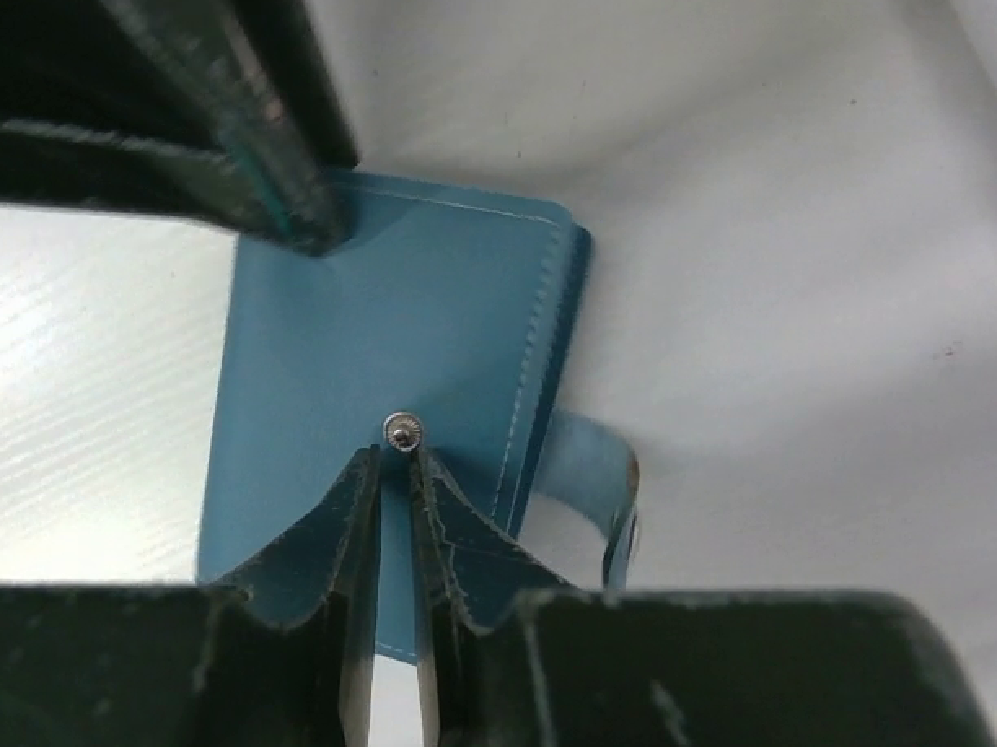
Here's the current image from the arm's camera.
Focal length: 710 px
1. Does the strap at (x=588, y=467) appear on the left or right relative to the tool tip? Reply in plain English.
Relative to the end effector, the strap at (x=588, y=467) falls on the right.
